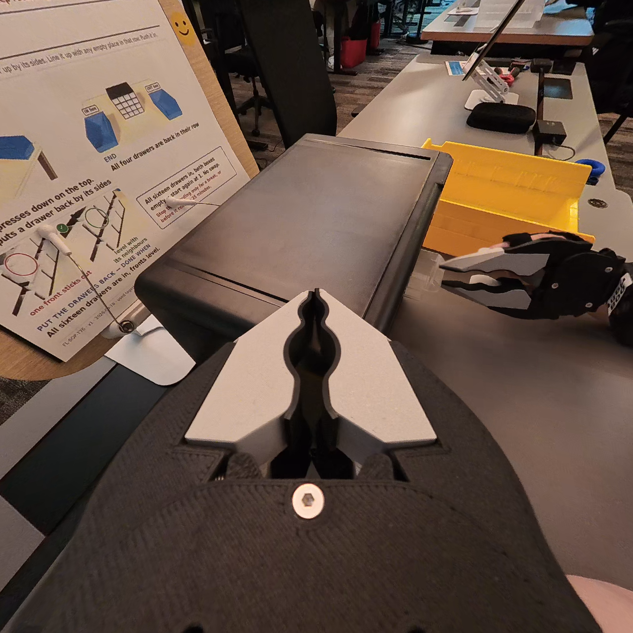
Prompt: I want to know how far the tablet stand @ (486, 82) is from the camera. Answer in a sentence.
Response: That's 0.922 m.

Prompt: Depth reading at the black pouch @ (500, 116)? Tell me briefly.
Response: About 0.823 m from the camera.

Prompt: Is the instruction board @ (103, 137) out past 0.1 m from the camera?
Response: Yes

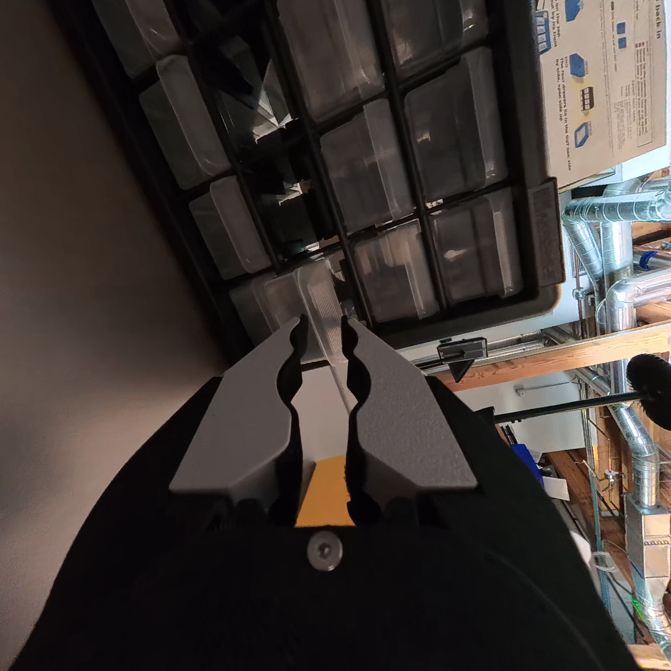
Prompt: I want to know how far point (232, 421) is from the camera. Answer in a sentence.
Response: That's 0.078 m.

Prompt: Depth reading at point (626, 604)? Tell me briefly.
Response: About 4.801 m from the camera.

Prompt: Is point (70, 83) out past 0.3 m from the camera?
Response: No

